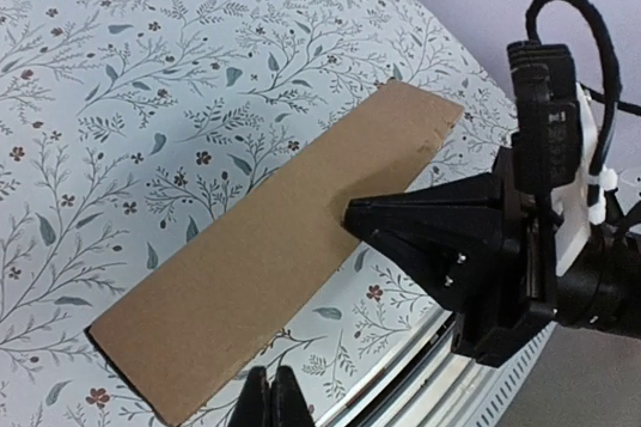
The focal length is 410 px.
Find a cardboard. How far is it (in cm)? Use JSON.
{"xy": [254, 268], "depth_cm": 19.0}
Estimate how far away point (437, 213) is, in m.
0.18
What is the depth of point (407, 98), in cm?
27.2
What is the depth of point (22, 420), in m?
0.26
